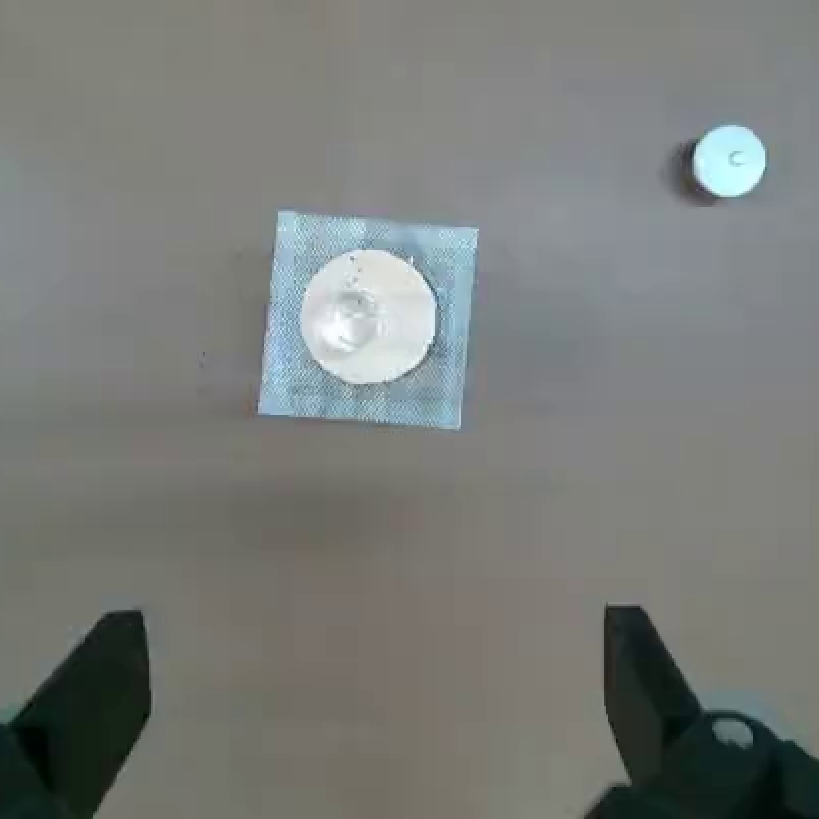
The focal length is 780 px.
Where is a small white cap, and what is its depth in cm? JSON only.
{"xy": [729, 164], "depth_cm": 56.3}
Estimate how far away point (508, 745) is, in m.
0.612
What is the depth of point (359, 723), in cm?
61.5
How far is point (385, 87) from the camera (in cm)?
59.5
